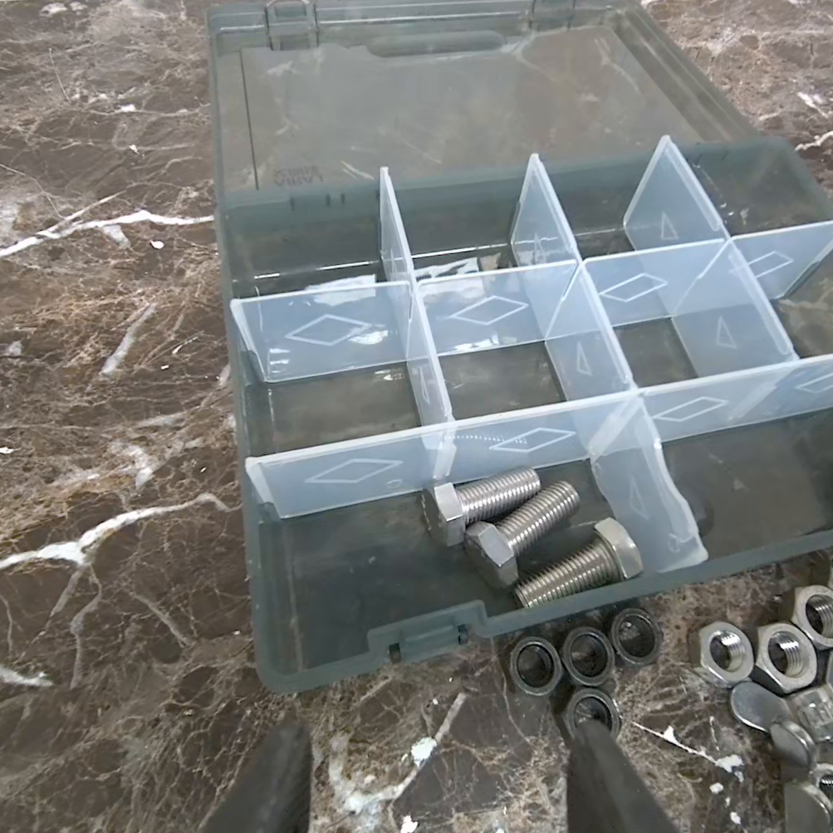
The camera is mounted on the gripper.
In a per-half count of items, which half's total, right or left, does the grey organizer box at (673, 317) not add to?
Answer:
left
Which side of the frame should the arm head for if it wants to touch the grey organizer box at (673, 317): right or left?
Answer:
right
